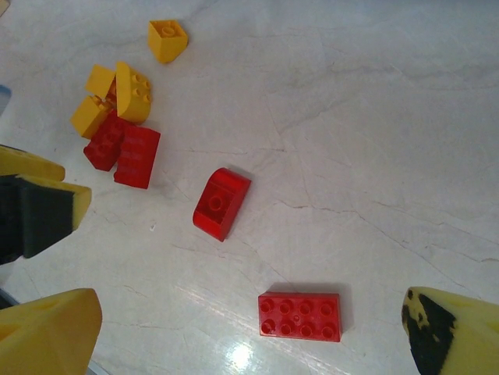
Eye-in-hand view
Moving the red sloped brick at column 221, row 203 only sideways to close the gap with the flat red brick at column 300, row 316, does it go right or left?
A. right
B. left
A

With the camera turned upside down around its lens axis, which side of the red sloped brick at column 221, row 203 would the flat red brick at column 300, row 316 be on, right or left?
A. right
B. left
B

